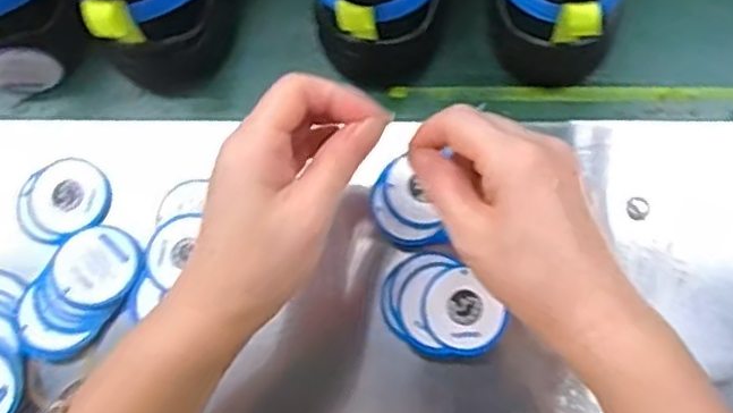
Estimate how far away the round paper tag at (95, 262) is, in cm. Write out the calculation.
Edges: (49, 267), (140, 267)
Physical span: about 5.4 cm
Span in pixels = 140 - 49 = 91 px
Focal length: about 730 px
Distance from the camera = focal length * physical span / span in pixels = 730 * 5.4 / 91 = 43.3 cm
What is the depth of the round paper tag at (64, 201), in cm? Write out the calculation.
Edges: (18, 222), (107, 178)
Physical span: about 6.2 cm
Span in pixels = sqrt((107 - 18)^2 + (222 - 178)^2) = 99 px
Distance from the camera = focal length * physical span / span in pixels = 730 * 6.2 / 99 = 45.7 cm
